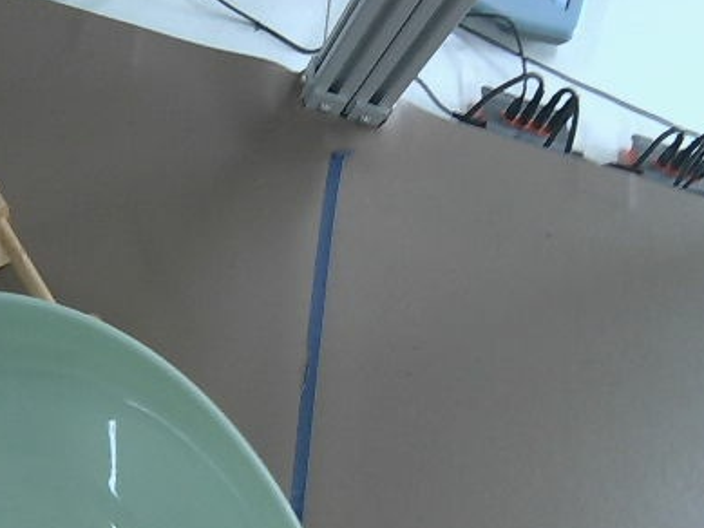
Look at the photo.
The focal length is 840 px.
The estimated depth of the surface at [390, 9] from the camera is 539 millimetres.
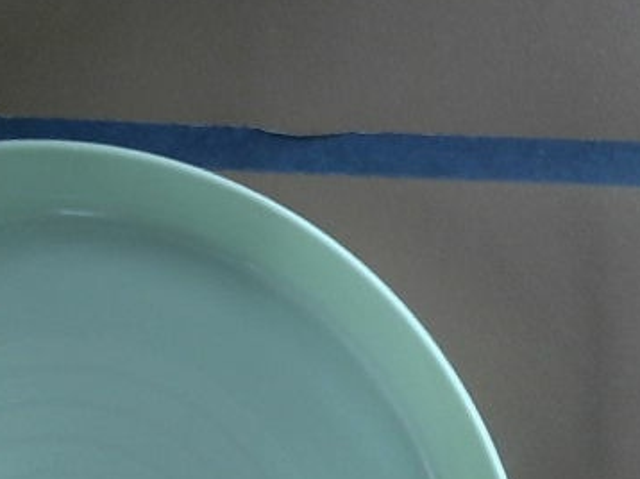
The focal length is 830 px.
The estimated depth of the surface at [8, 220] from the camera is 173 millimetres.
